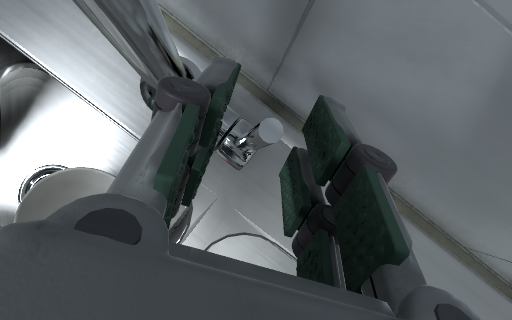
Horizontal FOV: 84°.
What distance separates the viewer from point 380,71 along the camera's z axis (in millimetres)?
139

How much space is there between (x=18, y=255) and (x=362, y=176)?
7.9 cm

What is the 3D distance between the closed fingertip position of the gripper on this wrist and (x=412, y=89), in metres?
0.08

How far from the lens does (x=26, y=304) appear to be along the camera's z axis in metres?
0.03

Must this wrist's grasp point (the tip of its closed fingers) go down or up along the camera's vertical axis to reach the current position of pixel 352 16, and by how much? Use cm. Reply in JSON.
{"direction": "up", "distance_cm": 5.3}

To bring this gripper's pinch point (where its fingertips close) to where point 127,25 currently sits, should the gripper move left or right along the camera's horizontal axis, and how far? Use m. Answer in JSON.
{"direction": "left", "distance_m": 0.042}

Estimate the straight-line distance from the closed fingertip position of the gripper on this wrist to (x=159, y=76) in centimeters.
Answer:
5.8

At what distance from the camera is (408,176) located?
0.737 ft

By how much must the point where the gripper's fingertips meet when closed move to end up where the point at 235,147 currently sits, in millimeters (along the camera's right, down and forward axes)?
(-16, 0, 67)

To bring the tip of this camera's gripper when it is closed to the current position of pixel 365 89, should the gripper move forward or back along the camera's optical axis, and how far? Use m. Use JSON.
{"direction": "forward", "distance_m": 0.032}

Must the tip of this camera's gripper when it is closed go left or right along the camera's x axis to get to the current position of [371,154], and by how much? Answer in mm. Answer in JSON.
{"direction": "right", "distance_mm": 35}

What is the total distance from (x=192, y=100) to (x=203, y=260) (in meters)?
0.05

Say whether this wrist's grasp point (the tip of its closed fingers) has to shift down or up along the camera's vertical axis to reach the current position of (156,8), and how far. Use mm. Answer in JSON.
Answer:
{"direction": "up", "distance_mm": 44}

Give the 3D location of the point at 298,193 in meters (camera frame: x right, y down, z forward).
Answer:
(0.018, 0.014, 0.118)

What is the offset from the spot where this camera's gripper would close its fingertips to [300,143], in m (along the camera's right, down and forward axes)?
(0.040, -0.007, 0.138)

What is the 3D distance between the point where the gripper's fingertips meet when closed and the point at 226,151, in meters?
0.07

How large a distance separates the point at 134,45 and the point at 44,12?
22.6 centimetres

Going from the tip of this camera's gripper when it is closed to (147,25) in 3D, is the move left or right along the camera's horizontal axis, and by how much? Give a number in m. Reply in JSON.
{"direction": "left", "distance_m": 0.039}

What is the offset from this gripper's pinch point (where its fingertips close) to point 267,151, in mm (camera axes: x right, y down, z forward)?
(8, 0, 136)

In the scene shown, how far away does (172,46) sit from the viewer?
12.5 centimetres
